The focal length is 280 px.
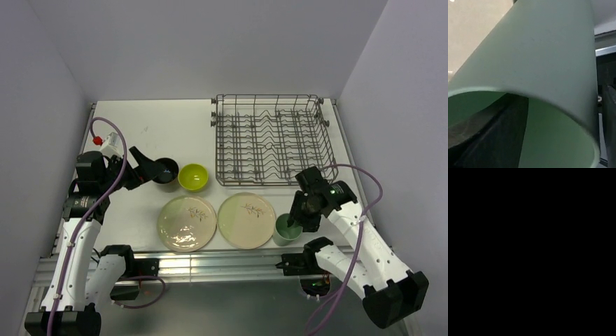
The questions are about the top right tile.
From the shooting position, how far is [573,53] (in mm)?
138

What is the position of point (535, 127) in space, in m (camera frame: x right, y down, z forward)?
(0.003, 0.027, 0.181)

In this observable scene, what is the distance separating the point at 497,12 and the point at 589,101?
13.8cm

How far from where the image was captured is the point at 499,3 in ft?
0.735

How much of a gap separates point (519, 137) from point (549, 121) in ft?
0.162

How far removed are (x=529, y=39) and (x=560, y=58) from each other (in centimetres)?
1.8

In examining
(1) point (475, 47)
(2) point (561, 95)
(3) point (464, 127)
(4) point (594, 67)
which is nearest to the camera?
(3) point (464, 127)

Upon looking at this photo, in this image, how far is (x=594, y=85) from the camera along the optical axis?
0.138 m

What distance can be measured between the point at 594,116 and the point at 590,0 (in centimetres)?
11.7

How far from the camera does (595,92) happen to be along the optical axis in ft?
0.451

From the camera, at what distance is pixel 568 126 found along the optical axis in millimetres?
171

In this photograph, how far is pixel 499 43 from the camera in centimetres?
13.8

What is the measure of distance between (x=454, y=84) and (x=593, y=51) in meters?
0.084

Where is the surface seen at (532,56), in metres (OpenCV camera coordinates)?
(0.000, -0.012, 0.125)

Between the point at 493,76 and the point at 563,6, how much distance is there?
0.079 meters

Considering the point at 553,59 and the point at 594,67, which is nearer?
the point at 553,59

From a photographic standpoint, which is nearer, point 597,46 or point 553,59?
point 553,59

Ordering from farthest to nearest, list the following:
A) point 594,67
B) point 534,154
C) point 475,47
point 475,47
point 534,154
point 594,67

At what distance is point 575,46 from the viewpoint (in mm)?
144

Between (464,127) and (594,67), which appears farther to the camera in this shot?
(594,67)

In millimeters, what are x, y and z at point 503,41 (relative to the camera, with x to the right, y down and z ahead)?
(-14, -21, 139)

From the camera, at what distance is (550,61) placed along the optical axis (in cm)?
12.5

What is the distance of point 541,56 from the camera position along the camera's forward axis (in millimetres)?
127
